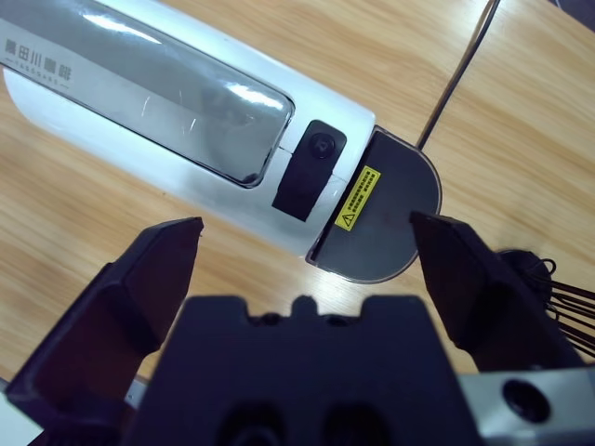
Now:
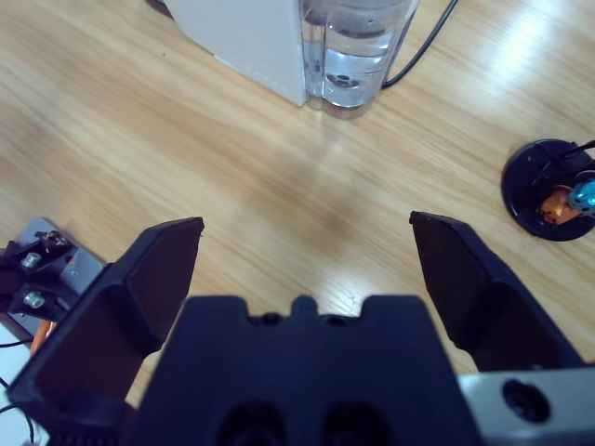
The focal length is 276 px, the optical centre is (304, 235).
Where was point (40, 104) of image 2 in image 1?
[50, 248]
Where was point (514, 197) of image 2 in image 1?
hidden
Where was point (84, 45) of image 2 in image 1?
[77, 186]
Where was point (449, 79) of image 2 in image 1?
hidden
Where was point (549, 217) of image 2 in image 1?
hidden
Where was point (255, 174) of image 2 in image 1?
[266, 299]
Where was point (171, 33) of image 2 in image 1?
hidden
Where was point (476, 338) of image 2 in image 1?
on the gripper
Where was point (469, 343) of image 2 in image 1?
on the gripper
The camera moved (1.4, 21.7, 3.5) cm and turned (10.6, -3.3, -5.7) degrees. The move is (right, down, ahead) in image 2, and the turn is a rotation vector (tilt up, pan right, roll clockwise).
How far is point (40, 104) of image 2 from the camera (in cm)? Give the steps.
Same point in image 1: (50, 248)
Lens distortion: too large to triangulate
Depth ~ 33.4 cm
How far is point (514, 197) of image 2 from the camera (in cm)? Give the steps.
Same point in image 1: hidden, so can't triangulate
Depth ~ 29.0 cm
